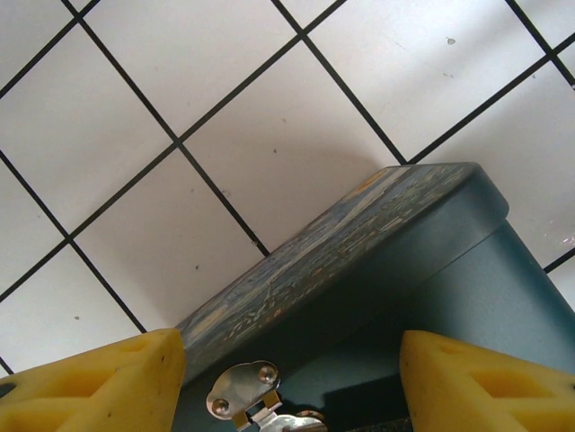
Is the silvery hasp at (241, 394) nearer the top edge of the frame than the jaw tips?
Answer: no
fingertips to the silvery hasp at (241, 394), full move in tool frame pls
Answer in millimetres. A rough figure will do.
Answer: left: 13 millimetres, down: 11 millimetres, back: 5 millimetres
